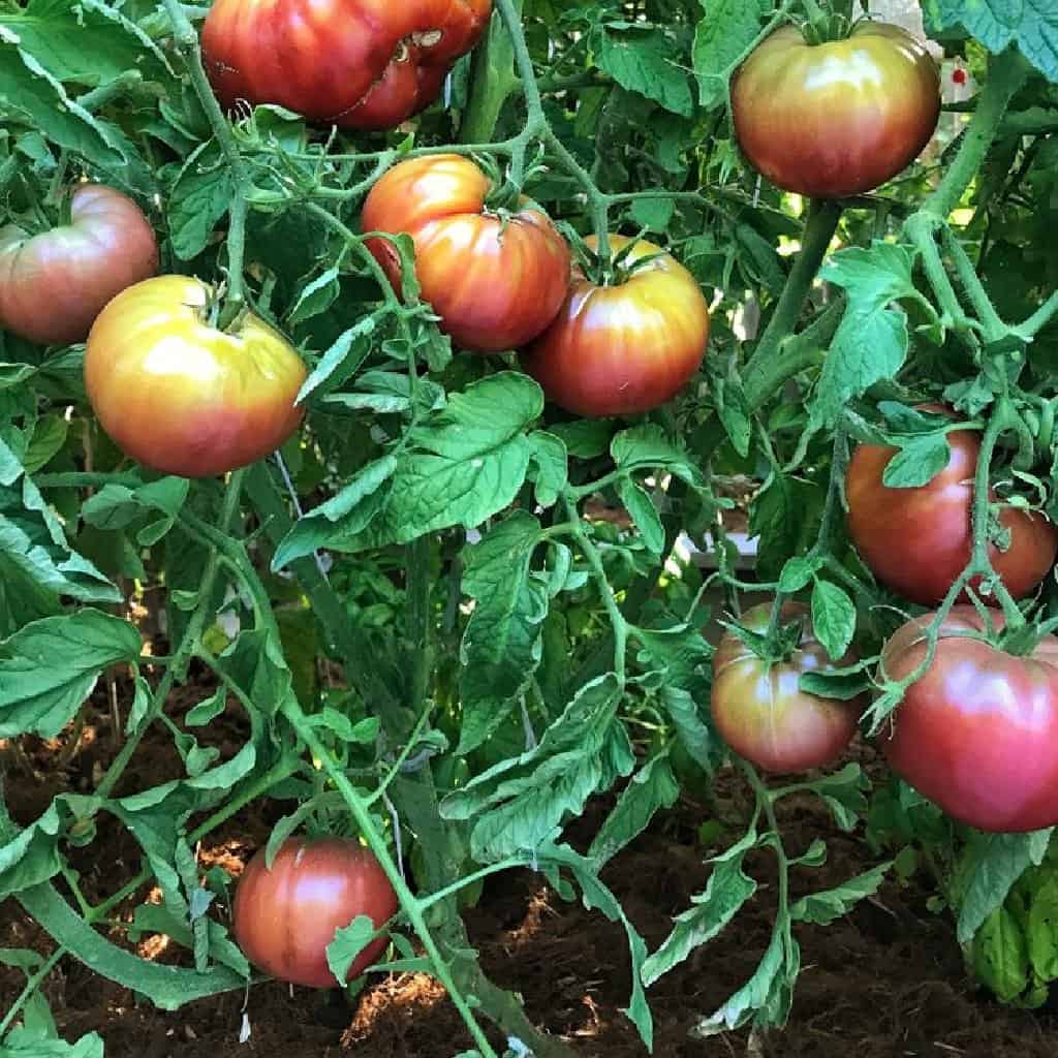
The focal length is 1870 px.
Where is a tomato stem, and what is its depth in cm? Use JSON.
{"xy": [978, 130], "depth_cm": 84.7}
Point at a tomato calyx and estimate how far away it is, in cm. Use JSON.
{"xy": [769, 640], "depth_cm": 85.5}
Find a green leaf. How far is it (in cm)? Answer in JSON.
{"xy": [498, 625], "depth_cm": 83.7}
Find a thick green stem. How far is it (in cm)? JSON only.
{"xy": [983, 510], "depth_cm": 77.0}
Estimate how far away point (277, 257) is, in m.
0.830
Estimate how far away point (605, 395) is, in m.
0.865
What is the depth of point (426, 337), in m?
0.795
